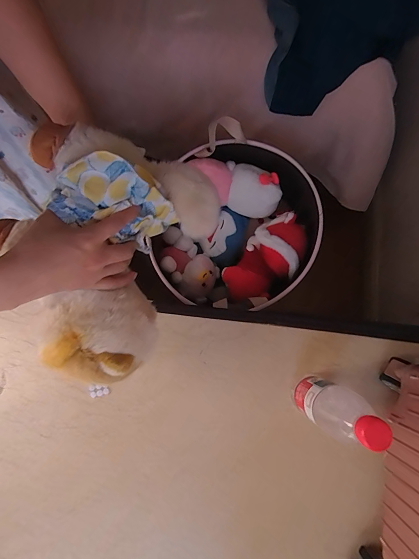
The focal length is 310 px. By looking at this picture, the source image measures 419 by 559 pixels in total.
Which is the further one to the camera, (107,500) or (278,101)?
(278,101)

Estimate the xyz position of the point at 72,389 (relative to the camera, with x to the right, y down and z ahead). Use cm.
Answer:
(-23.1, 18.5, 52.0)

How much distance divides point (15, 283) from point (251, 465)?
43.8 cm

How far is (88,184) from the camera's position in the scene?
1.022 ft

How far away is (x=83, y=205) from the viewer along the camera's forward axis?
12.41 inches

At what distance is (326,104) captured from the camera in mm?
711

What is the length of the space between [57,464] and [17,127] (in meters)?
0.513

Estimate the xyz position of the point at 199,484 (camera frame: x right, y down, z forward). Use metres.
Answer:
(-0.016, 0.329, 0.495)

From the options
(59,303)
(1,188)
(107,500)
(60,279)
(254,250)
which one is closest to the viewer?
(60,279)

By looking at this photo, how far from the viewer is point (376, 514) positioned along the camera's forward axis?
47.0 cm

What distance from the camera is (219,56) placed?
0.730 meters

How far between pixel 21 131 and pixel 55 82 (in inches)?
4.05

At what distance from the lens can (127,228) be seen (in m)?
0.351

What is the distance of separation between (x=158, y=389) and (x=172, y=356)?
5.8 cm

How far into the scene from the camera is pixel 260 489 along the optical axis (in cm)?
49.1

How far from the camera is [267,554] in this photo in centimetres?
47.5

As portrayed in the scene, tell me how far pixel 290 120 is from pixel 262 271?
0.398 metres

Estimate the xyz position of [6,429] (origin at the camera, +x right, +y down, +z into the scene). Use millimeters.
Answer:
(-335, 247, 509)

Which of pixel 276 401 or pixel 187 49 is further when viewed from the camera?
pixel 187 49

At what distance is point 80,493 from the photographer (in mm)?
497

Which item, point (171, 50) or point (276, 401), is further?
point (171, 50)

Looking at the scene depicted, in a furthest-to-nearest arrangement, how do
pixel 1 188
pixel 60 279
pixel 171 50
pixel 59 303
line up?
pixel 171 50
pixel 1 188
pixel 59 303
pixel 60 279

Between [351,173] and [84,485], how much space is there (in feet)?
2.994
